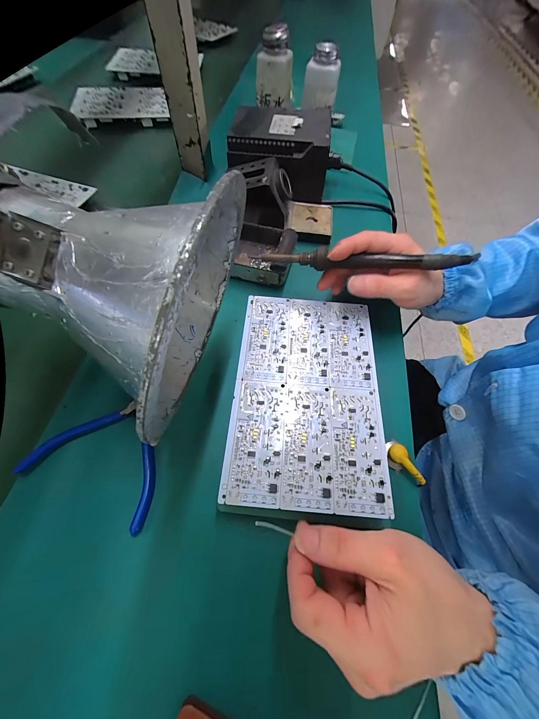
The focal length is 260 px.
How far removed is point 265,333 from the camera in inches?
10.94

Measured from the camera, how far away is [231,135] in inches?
13.52

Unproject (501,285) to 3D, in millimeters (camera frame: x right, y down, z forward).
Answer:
(255, -81, 288)

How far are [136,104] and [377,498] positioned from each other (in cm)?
77.5

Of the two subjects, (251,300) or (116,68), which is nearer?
(251,300)

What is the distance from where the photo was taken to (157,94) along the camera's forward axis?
548mm

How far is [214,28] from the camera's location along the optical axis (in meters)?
0.781

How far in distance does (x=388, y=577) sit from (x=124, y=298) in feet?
0.675

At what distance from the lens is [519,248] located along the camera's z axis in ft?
0.930

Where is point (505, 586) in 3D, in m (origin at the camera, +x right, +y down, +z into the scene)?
(0.148, 0.143, 0.164)

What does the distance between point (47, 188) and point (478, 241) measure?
200.1 centimetres

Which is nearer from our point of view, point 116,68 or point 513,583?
point 513,583

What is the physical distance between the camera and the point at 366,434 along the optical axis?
230 mm

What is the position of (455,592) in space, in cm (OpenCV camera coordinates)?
(10.4, 13.1, 14.7)

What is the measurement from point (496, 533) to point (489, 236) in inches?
76.50

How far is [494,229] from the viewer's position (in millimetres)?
1614

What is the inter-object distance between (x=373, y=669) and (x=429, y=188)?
230.0cm

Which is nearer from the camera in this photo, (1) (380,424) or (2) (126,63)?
(1) (380,424)

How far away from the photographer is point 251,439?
225 millimetres

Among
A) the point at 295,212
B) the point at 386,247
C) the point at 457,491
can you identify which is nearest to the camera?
the point at 386,247

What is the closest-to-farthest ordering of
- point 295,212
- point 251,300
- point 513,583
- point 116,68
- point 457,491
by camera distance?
1. point 513,583
2. point 251,300
3. point 457,491
4. point 295,212
5. point 116,68

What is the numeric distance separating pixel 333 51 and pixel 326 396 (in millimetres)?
521

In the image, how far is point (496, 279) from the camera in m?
0.288
